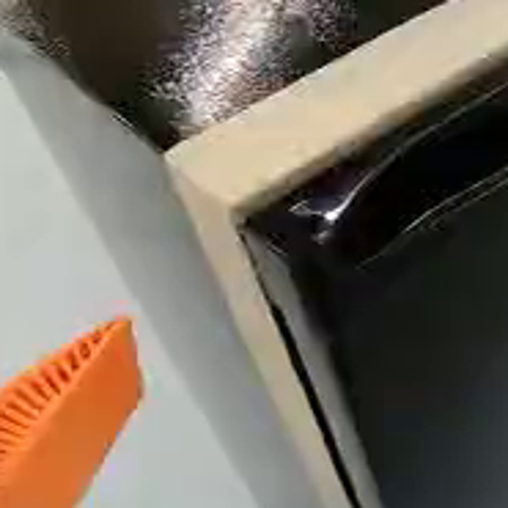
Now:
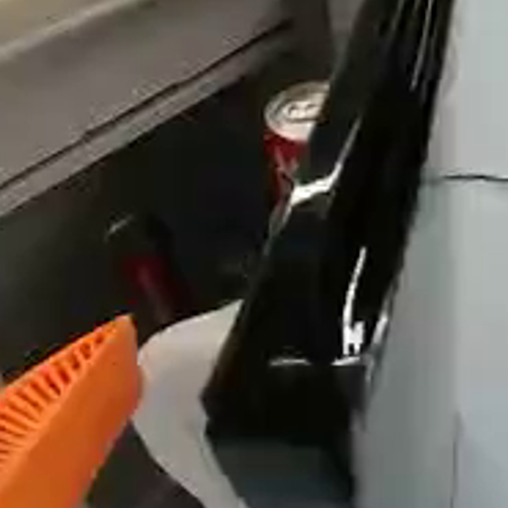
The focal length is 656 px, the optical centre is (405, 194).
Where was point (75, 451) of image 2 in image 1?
on the gripper
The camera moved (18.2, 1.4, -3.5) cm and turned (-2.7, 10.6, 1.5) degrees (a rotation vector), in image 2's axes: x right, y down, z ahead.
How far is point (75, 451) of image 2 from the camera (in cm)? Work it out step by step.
Match in image 1: it moves with the camera, so can't triangulate
Depth by eye: about 14.5 cm
